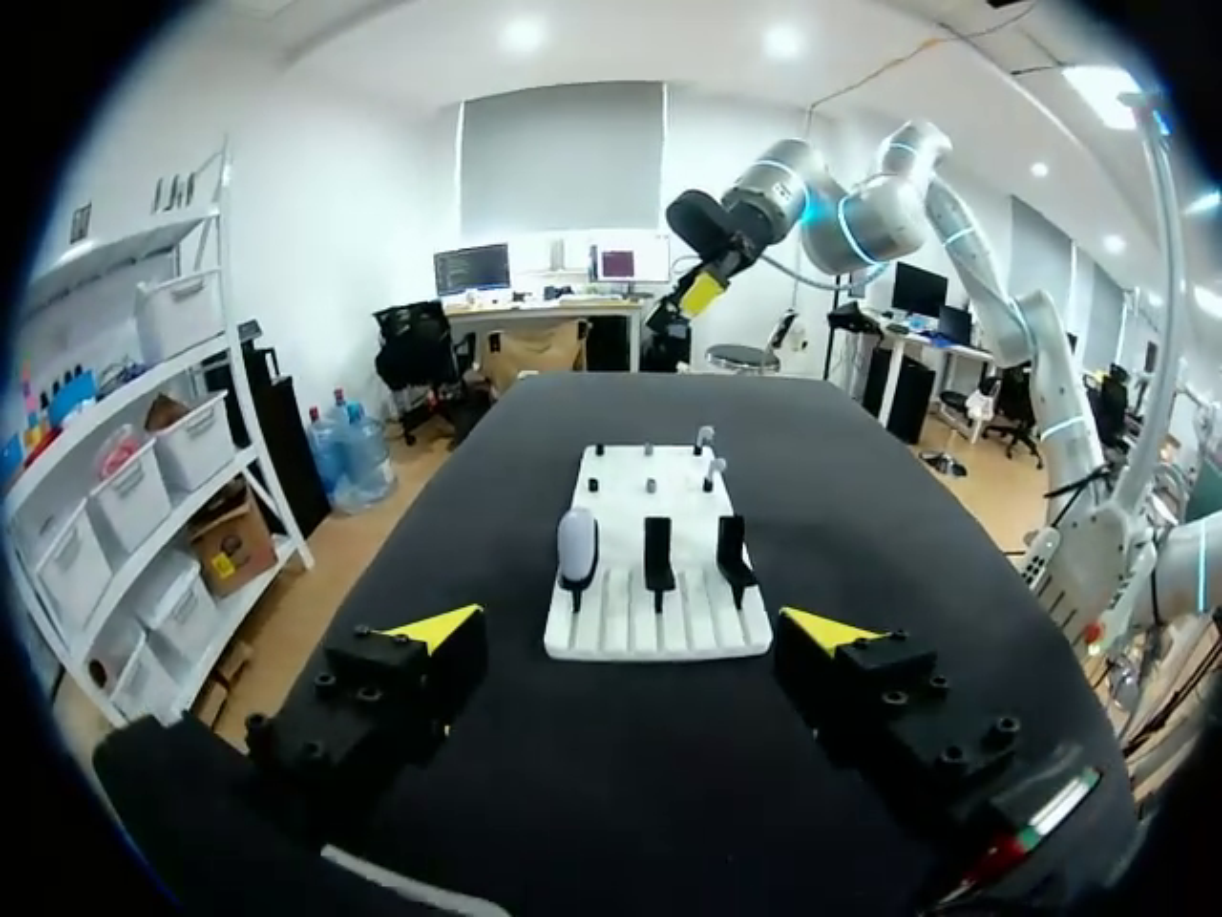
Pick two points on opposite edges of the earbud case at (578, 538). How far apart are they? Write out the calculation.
Physical size ≈ 5.9 cm
Opposite edges: (578, 507), (578, 589)
Size in the image = 589 - 507 = 82 px
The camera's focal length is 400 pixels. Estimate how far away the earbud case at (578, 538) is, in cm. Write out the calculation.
Distance = focal length × physical size / size in the image = 400 × 5.9 / 82 = 28.8 cm
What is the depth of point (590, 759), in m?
0.18
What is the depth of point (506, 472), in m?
0.47
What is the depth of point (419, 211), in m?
2.34
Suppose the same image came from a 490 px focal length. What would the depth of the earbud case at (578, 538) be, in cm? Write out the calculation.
Distance = focal length × physical size / size in the image = 490 × 5.9 / 82 = 35.3 cm
